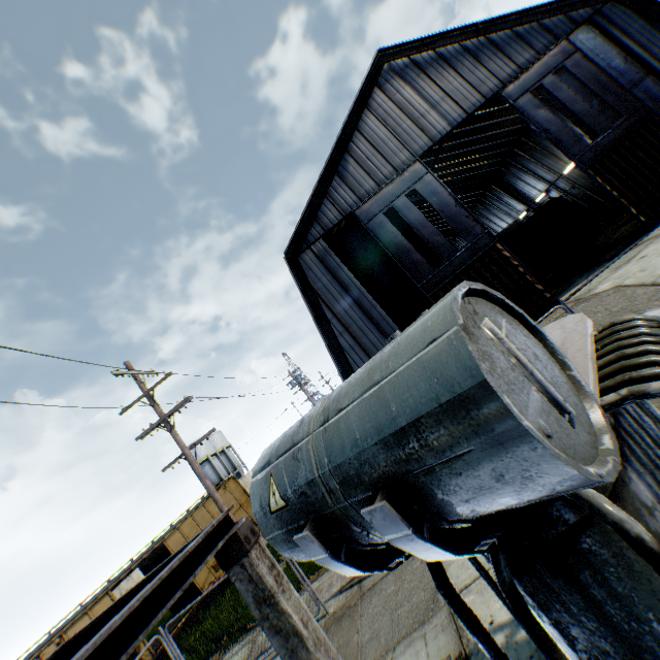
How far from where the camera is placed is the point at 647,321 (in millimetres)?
2875

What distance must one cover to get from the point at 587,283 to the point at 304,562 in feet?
57.3

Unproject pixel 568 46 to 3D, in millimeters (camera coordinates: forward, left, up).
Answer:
(17766, -12852, 15240)

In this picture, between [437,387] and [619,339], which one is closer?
[437,387]

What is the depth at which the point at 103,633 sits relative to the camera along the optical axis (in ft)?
5.96

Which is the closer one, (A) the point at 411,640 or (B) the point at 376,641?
(A) the point at 411,640

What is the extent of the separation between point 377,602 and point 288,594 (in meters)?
5.06

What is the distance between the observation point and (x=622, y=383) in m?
2.11

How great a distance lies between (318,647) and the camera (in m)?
3.10

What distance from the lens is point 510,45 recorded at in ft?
60.1

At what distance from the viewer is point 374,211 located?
17734 millimetres

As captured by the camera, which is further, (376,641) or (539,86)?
(539,86)

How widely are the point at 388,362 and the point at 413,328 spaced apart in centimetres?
17

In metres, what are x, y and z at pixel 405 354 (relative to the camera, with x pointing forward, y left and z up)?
(1.24, -0.29, -0.09)

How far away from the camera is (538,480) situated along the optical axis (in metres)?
0.98

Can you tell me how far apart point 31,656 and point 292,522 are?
16965mm

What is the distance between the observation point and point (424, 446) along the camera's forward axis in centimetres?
112

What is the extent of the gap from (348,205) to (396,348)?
715 inches

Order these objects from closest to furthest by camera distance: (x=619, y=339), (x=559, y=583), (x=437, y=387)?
1. (x=437, y=387)
2. (x=559, y=583)
3. (x=619, y=339)

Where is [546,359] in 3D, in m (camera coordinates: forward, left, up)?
(1.42, -0.93, -0.13)

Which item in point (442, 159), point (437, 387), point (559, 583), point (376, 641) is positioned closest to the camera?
point (437, 387)

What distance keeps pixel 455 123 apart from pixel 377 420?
70.6ft

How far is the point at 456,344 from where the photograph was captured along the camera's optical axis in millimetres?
1037
